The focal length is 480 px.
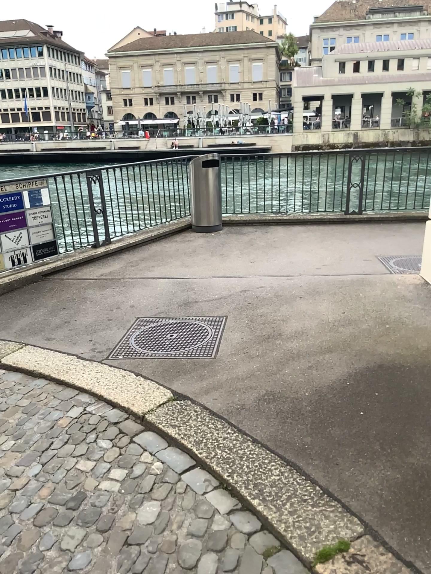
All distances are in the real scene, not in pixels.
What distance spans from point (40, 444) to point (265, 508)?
127 cm

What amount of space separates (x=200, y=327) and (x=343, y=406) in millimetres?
1499

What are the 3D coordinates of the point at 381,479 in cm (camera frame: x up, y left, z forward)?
(-88, -74, 211)

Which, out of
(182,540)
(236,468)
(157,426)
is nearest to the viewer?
(182,540)

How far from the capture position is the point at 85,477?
7.50 feet

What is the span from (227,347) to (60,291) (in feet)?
7.30

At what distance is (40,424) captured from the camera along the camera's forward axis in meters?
2.75

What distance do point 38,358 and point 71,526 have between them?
5.89 ft

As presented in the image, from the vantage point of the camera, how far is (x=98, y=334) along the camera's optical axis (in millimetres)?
3871

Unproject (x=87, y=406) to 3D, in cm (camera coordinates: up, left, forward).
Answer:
(-77, 78, 292)

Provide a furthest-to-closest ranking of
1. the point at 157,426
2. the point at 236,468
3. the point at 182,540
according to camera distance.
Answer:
the point at 157,426, the point at 236,468, the point at 182,540

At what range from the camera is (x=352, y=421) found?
2.52 meters

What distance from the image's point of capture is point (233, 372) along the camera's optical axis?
3.14 m

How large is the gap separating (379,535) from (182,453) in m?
1.01

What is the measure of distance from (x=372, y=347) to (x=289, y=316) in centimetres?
82

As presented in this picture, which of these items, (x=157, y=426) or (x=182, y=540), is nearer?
(x=182, y=540)

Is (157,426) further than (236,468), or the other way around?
(157,426)

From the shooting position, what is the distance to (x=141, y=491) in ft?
7.18

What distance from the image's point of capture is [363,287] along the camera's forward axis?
4.47m

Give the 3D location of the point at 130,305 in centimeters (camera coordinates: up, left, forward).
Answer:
(-23, 78, 443)

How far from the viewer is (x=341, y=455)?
2283 mm

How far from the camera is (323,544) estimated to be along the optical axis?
71.1 inches
